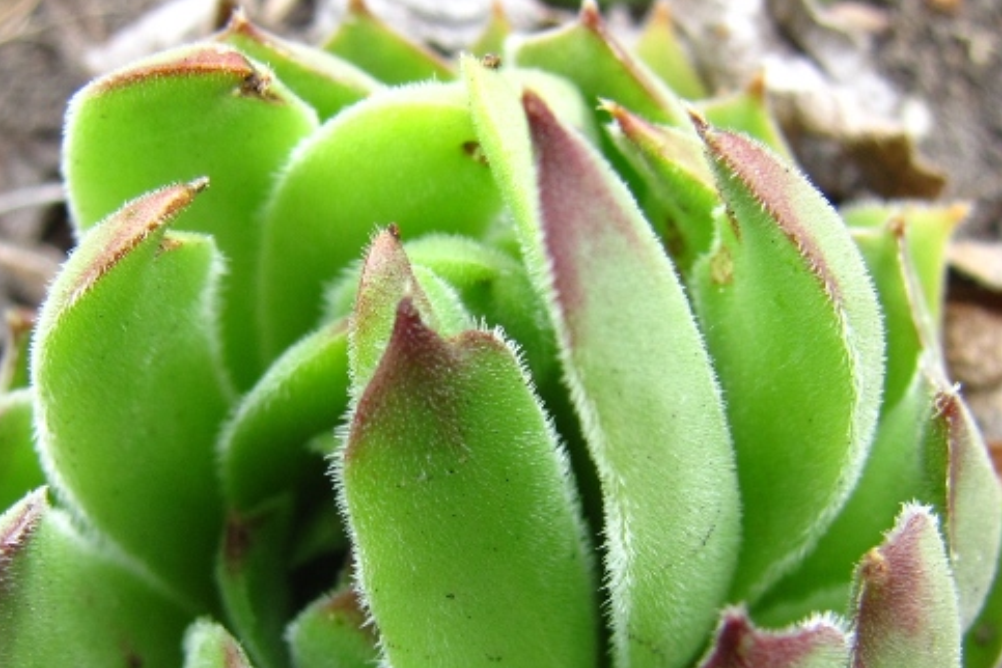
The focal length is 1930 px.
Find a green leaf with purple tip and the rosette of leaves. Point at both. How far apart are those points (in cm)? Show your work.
Green leaf with purple tip: pixel (625, 393), depth: about 9.8 cm
Rosette of leaves: pixel (461, 581), depth: about 10.0 cm
Gap across the image: about 1.3 cm
Depth gap = 10.0 - 9.8 = 0.2 cm
Total distance = sqrt(gap across the image^2 + depth gap^2) = sqrt(1.3^2 + 0.2^2) = 1.3 cm
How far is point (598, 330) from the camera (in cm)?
9.6
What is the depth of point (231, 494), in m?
0.12
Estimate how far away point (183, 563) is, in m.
0.12
